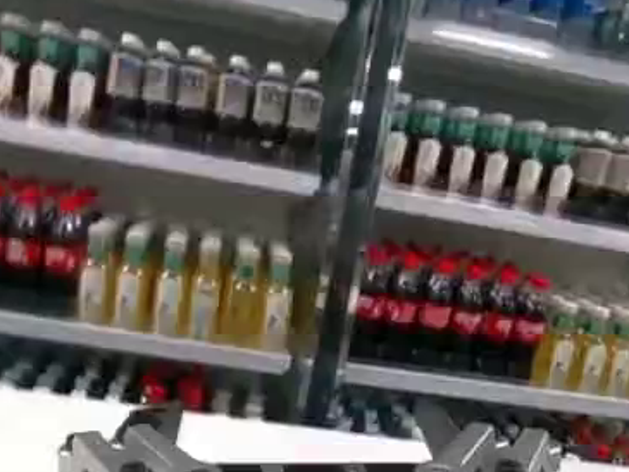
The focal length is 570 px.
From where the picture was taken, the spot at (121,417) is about 55 centimetres away.
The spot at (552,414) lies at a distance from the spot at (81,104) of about 130 centimetres.
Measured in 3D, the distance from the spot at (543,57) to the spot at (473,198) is 34 centimetres.
